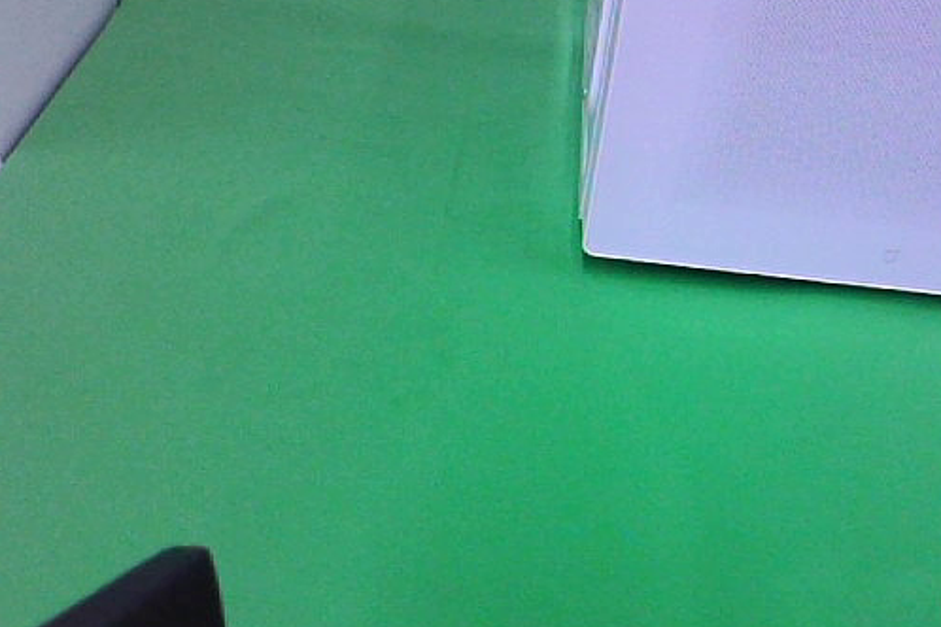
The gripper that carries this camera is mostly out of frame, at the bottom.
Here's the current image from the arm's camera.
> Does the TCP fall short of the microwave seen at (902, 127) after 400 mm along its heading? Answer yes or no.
No
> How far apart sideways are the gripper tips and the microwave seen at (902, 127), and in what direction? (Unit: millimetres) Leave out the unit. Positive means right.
108
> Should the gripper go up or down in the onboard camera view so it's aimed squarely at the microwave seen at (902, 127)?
up
